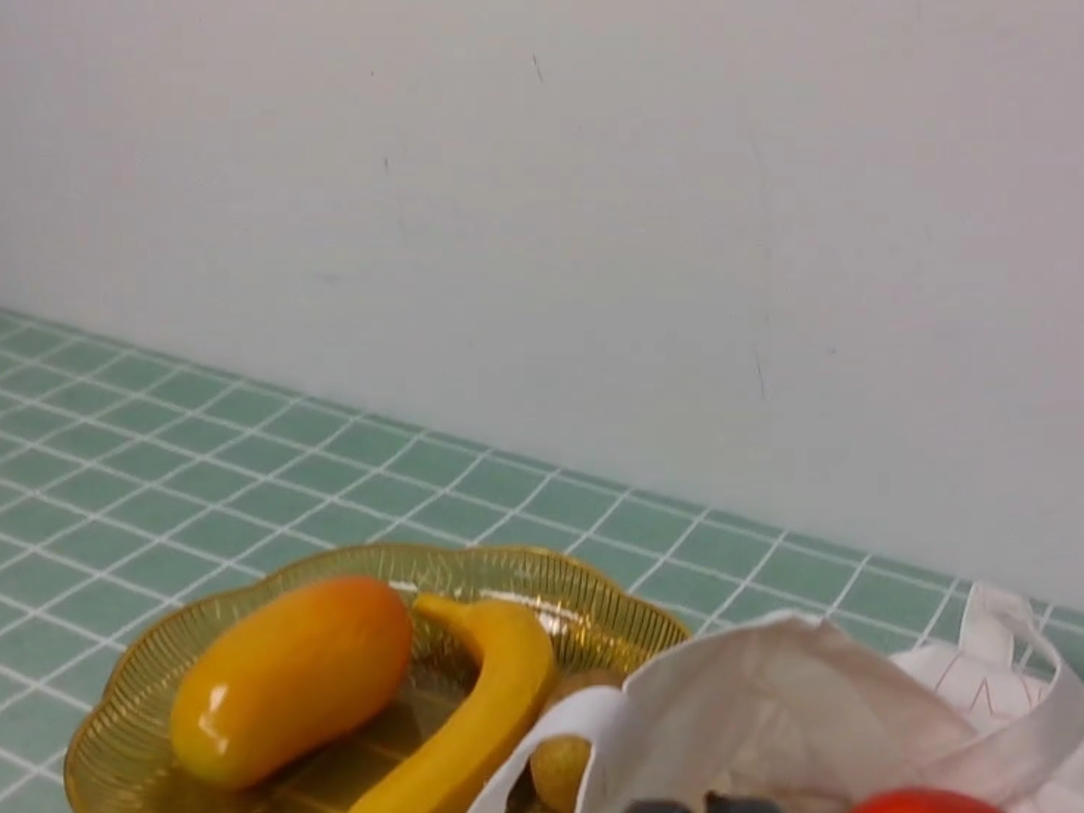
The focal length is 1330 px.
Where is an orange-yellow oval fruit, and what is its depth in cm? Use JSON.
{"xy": [293, 679], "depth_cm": 53.6}
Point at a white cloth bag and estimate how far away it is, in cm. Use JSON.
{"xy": [771, 712], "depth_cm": 49.2}
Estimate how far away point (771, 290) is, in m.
0.676
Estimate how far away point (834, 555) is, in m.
0.721
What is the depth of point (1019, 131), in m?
0.579
